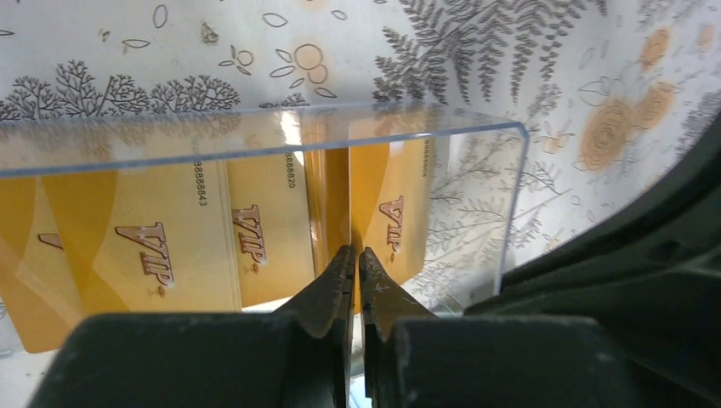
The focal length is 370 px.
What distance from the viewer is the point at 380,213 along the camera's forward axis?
157mm

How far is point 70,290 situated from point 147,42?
0.306 feet

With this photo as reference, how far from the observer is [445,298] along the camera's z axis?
0.232 meters

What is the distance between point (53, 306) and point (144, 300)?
0.029 meters

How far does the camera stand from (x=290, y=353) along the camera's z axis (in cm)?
3.4

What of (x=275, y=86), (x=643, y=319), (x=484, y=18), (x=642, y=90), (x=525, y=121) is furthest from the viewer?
(x=642, y=90)

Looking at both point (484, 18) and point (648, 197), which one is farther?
point (484, 18)

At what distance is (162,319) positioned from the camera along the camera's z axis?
3.4 cm

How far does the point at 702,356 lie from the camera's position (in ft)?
0.357

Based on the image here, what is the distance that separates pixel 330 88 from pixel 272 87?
2.4 cm

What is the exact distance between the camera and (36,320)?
13.3 cm

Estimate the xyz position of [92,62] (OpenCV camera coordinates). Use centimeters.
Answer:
(-9.0, -4.9, 12.1)

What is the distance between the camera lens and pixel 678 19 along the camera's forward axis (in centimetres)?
21.4

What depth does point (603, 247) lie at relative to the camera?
0.422 ft

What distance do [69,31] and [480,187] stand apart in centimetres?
19.0

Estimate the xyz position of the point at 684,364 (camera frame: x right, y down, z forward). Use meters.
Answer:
(0.097, 0.047, 0.109)

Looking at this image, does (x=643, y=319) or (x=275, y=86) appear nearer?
(x=643, y=319)

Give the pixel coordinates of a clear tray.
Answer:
[476, 195]
